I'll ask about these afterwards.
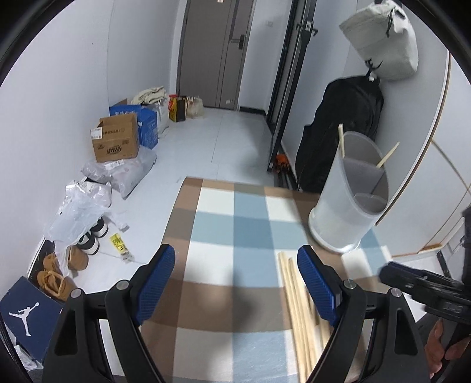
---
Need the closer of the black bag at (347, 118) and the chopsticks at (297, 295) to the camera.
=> The chopsticks
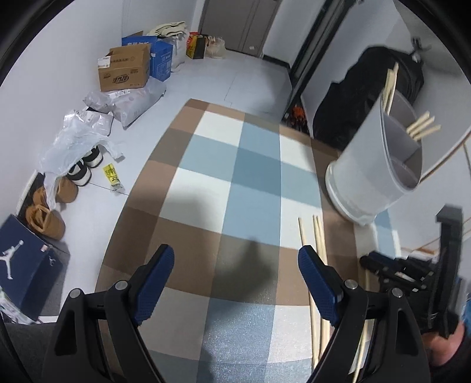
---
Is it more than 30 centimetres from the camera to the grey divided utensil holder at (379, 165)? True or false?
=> False
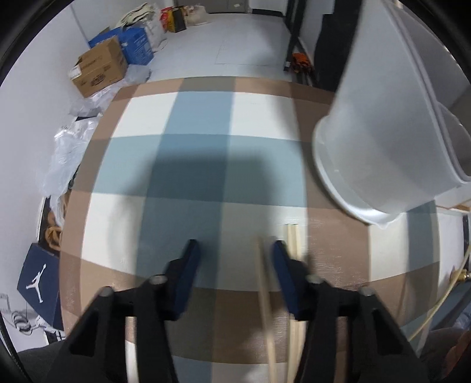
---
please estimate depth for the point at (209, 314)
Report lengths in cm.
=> 10.9 centimetres
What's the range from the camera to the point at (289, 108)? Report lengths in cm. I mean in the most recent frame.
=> 16.5 centimetres
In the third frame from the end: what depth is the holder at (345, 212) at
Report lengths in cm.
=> 22.2 centimetres
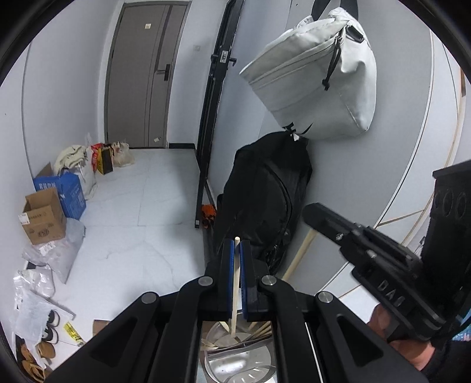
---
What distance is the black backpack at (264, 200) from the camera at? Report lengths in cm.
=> 37.0 centimetres
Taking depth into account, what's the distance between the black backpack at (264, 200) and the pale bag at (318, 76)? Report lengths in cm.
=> 25.5 centimetres
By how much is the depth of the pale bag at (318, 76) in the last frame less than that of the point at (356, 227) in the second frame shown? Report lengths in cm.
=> 4.5 centimetres
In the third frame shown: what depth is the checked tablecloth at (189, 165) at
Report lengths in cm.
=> 14.3 centimetres
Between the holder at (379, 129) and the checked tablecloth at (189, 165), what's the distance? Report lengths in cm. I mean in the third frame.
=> 13.6 centimetres
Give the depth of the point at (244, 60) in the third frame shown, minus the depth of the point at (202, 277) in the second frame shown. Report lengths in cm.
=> 66.1 centimetres
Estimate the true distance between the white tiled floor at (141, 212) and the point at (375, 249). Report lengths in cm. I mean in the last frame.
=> 129.0 centimetres
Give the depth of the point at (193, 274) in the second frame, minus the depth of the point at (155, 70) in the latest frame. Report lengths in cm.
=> -138.5 centimetres
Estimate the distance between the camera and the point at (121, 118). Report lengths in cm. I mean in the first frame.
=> 80.7 centimetres
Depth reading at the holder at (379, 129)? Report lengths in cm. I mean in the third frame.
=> 6.4 centimetres
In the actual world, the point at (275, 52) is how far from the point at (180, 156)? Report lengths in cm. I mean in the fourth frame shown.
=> 198.9 centimetres
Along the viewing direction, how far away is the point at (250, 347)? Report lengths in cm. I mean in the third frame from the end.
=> 12.5 centimetres
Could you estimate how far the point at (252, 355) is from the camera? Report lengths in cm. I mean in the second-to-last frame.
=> 9.8 centimetres
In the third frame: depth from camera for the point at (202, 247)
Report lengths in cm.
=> 12.4 centimetres
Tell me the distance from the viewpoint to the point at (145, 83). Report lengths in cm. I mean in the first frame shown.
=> 127.8 centimetres
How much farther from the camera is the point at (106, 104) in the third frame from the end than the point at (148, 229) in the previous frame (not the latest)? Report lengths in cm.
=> 51.5 centimetres
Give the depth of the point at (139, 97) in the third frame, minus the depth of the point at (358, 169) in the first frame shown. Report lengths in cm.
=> -5.9 centimetres
